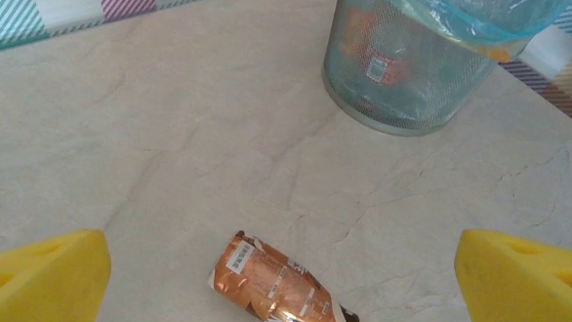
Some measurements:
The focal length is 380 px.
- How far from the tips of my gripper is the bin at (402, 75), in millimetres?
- 408 millimetres.
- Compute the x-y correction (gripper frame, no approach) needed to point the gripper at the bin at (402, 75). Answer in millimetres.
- Right 150 millimetres and down 99 millimetres.
